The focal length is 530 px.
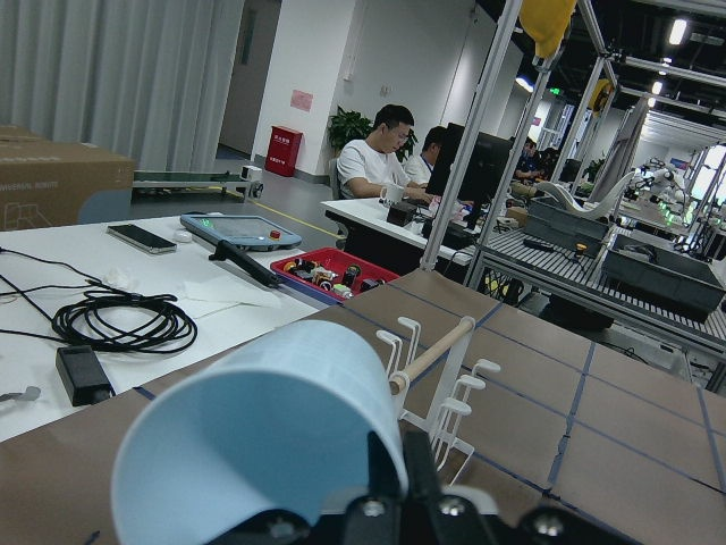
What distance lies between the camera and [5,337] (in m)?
0.779

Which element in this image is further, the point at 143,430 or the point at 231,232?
the point at 231,232

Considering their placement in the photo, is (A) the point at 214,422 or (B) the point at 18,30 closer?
(A) the point at 214,422

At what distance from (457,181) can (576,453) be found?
0.759 metres

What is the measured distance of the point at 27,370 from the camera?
725 mm

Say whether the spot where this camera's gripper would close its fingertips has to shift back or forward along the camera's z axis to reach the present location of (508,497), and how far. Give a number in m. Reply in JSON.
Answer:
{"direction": "forward", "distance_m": 0.481}

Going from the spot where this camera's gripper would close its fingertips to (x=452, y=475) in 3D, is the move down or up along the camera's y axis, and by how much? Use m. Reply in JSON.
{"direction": "down", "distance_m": 0.191}

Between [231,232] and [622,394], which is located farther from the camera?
[231,232]

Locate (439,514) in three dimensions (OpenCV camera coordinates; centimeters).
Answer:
(1.6, 5.1, 11.1)

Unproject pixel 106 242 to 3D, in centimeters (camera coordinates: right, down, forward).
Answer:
(-59.6, -7.4, 120.8)

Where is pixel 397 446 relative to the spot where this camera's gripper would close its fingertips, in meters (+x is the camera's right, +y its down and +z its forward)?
(-0.004, -0.011, -0.019)

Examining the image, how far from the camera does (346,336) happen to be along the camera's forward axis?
195 millimetres

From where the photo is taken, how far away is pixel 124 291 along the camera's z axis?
101.2 cm

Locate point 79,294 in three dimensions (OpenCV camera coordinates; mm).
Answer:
(-519, 36, 956)

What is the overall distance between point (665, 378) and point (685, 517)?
0.543 m

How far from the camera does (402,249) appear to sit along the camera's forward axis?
6.777 ft

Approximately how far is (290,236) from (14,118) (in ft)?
8.564

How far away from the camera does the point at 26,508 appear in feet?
1.462

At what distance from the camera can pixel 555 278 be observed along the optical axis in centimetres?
181.1

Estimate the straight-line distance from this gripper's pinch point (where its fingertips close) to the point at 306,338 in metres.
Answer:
0.050

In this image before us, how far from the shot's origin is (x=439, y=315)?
1.163 meters

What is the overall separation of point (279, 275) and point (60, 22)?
2959 millimetres

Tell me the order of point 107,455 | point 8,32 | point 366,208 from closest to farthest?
point 107,455, point 366,208, point 8,32

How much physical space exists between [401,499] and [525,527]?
0.029 metres

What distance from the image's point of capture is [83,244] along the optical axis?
1.161 meters

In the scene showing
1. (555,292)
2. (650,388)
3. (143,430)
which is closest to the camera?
(143,430)

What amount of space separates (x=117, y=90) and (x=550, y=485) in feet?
12.688
